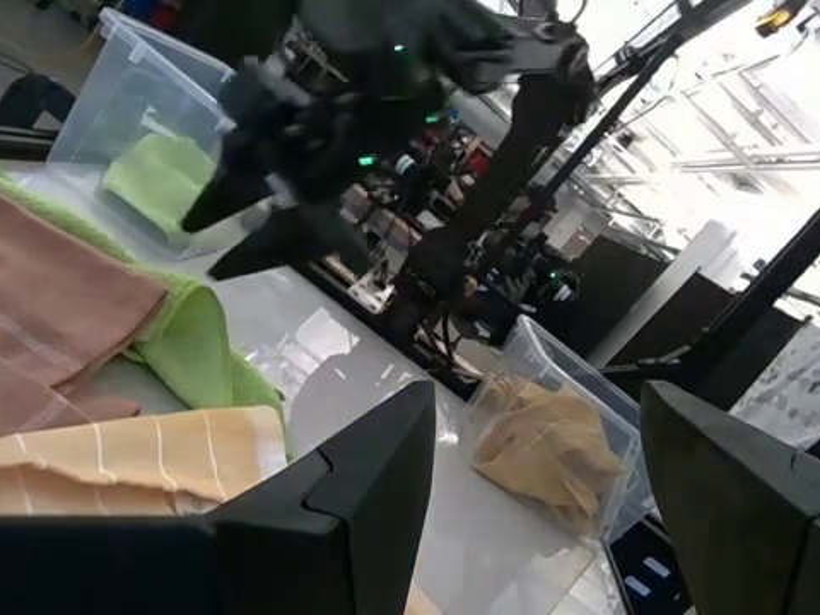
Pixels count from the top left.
Prompt: Relative to the gripper, is the pale green towel at pixel <210, 376> on the left? Answer yes or no.
Response: Yes.

Prompt: What forward advance puts the fingertips level with the pale green towel at pixel <210, 376>? In inches, please. Number only.
Response: 10.1

Prompt: gripper to the pink towel at pixel <48, 306>: go left or go right?
Response: left

Prompt: Along the approach direction, how far must the gripper still advance to reach the pink towel at pixel <48, 306>? In inches, please. Number only.
Response: 8.3

